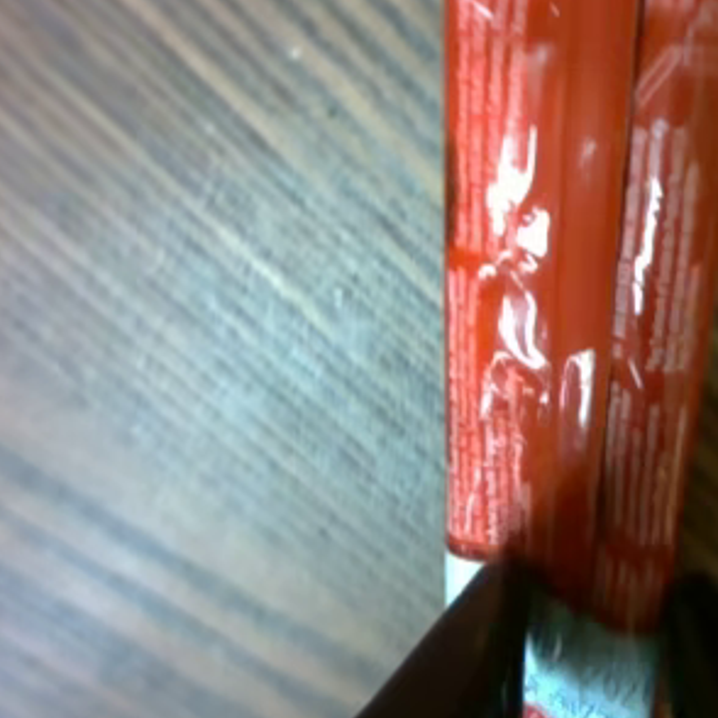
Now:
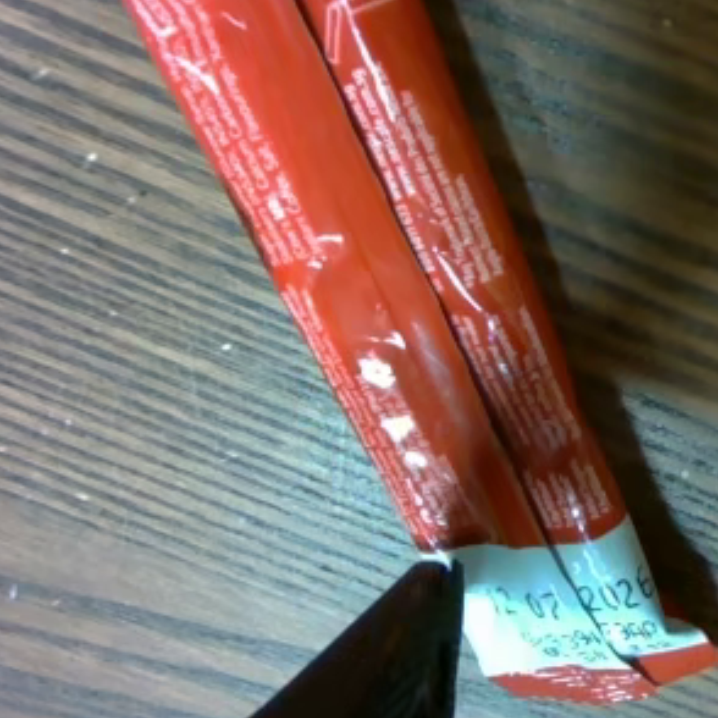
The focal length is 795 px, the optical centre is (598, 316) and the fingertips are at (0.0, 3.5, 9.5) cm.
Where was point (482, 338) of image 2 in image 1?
[631, 416]
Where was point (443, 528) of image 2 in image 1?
[490, 543]
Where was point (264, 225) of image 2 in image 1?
[470, 204]
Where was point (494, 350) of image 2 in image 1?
[637, 433]
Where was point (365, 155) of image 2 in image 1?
[619, 200]
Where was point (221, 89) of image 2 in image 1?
[503, 60]
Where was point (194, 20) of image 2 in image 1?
out of view
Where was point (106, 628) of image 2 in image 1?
[40, 504]
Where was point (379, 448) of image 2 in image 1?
[467, 451]
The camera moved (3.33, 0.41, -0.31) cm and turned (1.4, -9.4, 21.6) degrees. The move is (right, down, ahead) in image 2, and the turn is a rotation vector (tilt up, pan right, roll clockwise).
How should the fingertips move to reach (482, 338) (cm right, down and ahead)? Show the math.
Same point in image 1: (631, 416)
Lens distortion: small
With the camera's turn undone = (631, 416) rotated by (-1.4, 9.4, -21.6) degrees = (801, 394)
Disparity in x = 801 - 482 = 319 px
Pixels from centre = 801 - 598 = 203 px
Depth = (focal length * move right - pixels from centre * move ahead) / disparity = (795 * 3.33 - 203 * (-0.31)) / 319 = (2647.35 - (-62.93)) / 319 = 2710.28 / 319 = 8.5 cm
Right of the camera = (x - centre x) * depth / focal length = (482 - 598) * 8.5 / 795 = -1.2 cm
Down from the camera = (y - centre y) * depth / focal length = (338 - 316) * 8.5 / 795 = 0.2 cm
From the fingertips = (right, down, depth) - fingertips = (-1.2, 0.2, 8.5) - (0.0, 3.5, 9.5) = (-1.2, -3.3, -1.0) cm
If I closed now, would that point be between the fingertips? no
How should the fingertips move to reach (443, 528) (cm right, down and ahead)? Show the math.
Same point in image 1: (490, 543)
Lens distortion: small
With the camera's turn undone = (490, 543) rotated by (-1.4, 9.4, -21.6) degrees = (713, 563)
Disparity in x = 713 - 443 = 270 px
Pixels from centre = 713 - 598 = 115 px
Depth = (focal length * move right - pixels from centre * move ahead) / disparity = (795 * 3.33 - 115 * (-0.31)) / 270 = (2647.35 - (-35.65)) / 270 = 2683 / 270 = 9.9 cm
Right of the camera = (x - centre x) * depth / focal length = (443 - 598) * 9.9 / 795 = -1.9 cm
Down from the camera = (y - centre y) * depth / focal length = (528 - 316) * 9.9 / 795 = 2.6 cm
From the fingertips = (right, down, depth) - fingertips = (-1.9, 2.6, 9.9) - (0.0, 3.5, 9.5) = (-1.9, -0.9, 0.4) cm
If I closed now, would that point be between the fingertips? maybe
